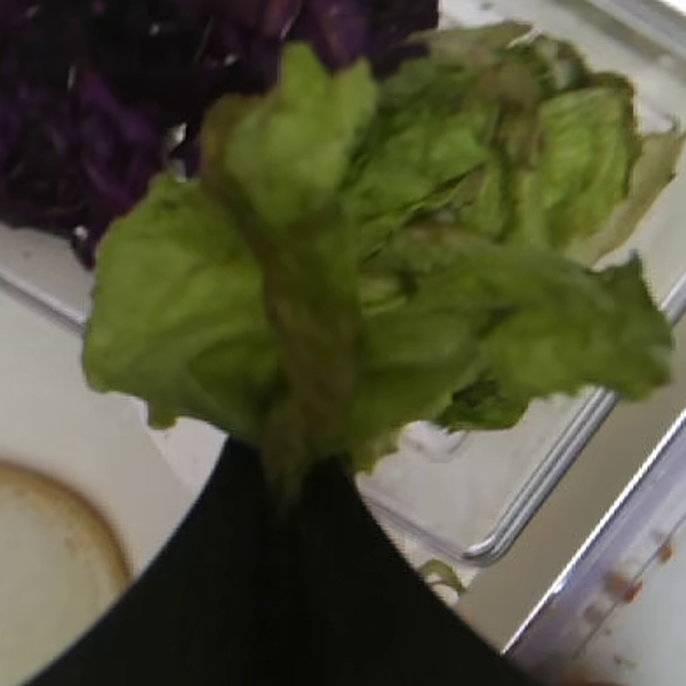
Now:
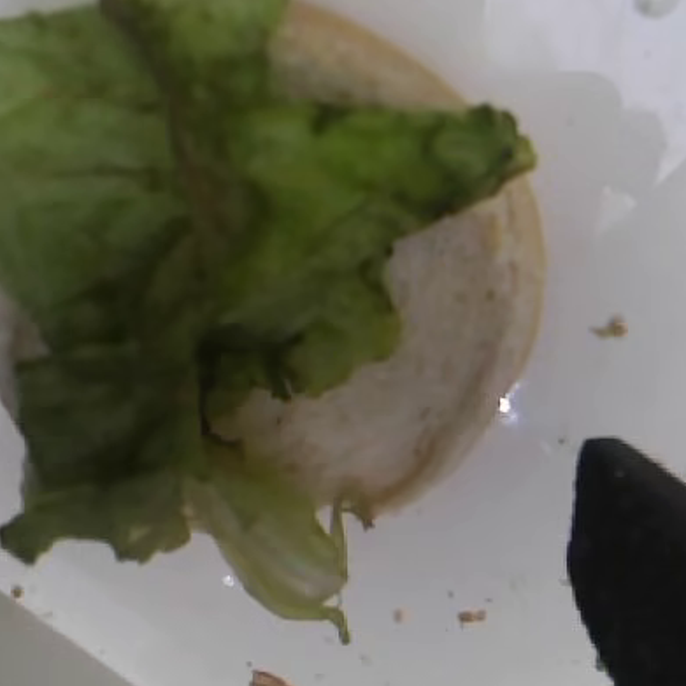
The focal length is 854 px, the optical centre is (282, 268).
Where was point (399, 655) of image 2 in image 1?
out of view
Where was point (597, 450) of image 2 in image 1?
on the gripper
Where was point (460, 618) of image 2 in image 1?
out of view
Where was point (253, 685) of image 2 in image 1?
out of view
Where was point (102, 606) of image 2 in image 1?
out of view
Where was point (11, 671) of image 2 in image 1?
out of view
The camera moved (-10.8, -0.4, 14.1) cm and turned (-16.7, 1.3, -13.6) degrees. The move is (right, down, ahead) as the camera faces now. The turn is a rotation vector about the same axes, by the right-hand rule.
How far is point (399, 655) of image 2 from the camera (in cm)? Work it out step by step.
Match in image 1: out of view, so can't triangulate
Depth by eye ≈ 18.4 cm
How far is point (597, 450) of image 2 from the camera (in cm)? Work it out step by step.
Match in image 1: it moves with the camera, so can't triangulate
Depth by eye ≈ 11.2 cm
